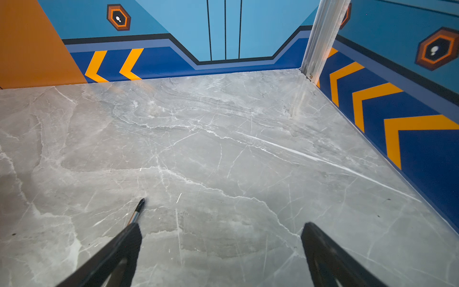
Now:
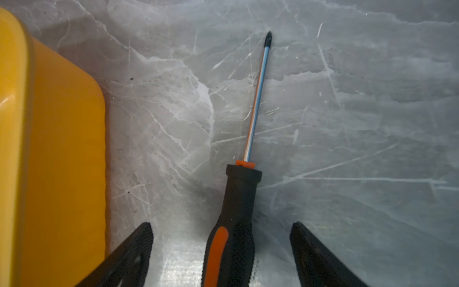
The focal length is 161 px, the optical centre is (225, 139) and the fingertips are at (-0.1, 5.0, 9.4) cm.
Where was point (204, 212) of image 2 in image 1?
out of view
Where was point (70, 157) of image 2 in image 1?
out of view
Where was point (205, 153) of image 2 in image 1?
out of view
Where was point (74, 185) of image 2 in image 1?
out of view
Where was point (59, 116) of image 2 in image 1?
out of view
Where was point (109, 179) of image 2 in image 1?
out of view
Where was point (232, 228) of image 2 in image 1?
out of view
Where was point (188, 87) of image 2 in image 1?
[64, 244]
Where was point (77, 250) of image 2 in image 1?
out of view
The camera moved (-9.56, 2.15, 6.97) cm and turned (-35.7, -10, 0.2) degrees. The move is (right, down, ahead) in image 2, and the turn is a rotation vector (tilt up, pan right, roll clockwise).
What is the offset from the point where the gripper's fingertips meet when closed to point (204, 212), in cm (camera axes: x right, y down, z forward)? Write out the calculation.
Same point in image 1: out of view, so can't triangulate
Depth by eye: about 12.6 cm
Right of the camera: about -1.6 cm
Down from the camera: about 5.4 cm
From the fingertips = (right, down, depth) - fingertips = (-1.6, 5.4, 12.6) - (-0.1, 5.0, 9.4) = (-1.5, 0.4, 3.2) cm
Would closing now pinch that exact spot? no
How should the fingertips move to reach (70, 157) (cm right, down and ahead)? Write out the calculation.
Same point in image 1: out of view, so can't triangulate
Depth by eye: about 10.8 cm
Right of the camera = (x - centre x) * depth / focal length = (70 - 225) * 10.8 / 161 = -10.4 cm
Down from the camera = (y - centre y) * depth / focal length = (157 - 139) * 10.8 / 161 = 1.2 cm
From the fingertips = (right, down, depth) - fingertips = (-10.4, 1.2, 10.8) - (-0.1, 5.0, 9.4) = (-10.3, -3.8, 1.4) cm
Would closing now pinch that exact spot? no
